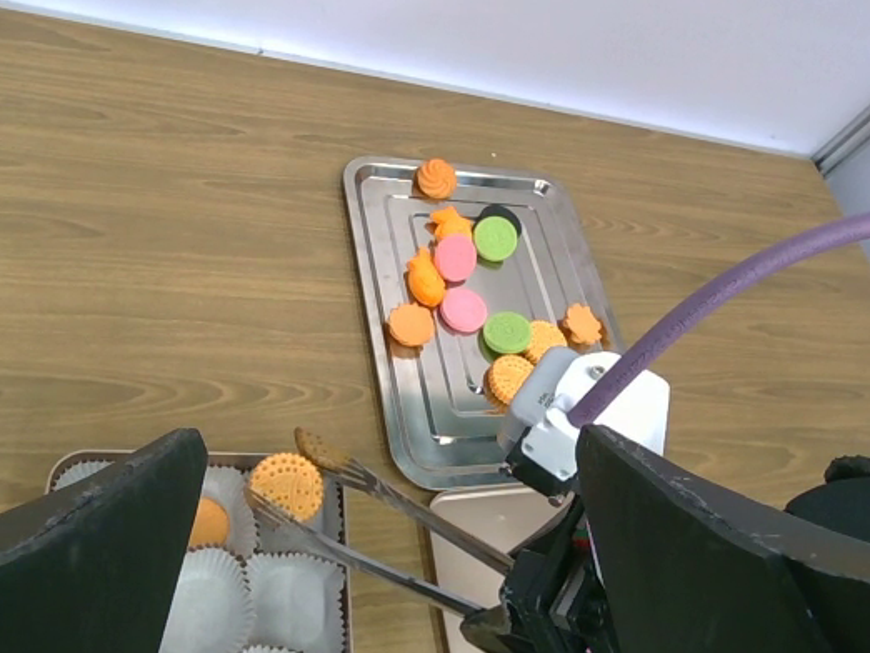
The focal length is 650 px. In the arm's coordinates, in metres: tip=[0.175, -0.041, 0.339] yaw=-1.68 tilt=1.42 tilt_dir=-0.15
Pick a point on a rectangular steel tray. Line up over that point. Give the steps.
Rectangular steel tray: at (440, 417)
Going straight down, the gripper lands at: (258, 631)
Gap right in the image ≈ 0.133 m
Gap up in the image ≈ 0.173 m
Image right, in the arm's axes = (cos(yaw), sin(yaw)) = (cos(-1.68), sin(-1.68)) = (-0.109, -0.994)
Image up, in the arm's axes = (-sin(yaw), cos(yaw)) = (0.994, -0.109)
Move = gap right × image right + gap up × image up = 0.133 × (-0.109, -0.994) + 0.173 × (0.994, -0.109) = (0.157, -0.151) m
Goal = tip + move = (0.175, -0.041) + (0.157, -0.151) = (0.332, -0.192) m
Distance to move = √(0.157² + (-0.151)²) = 0.218 m
Already lined up (within 0.02 m)? 0.218 ≥ 0.02, so no
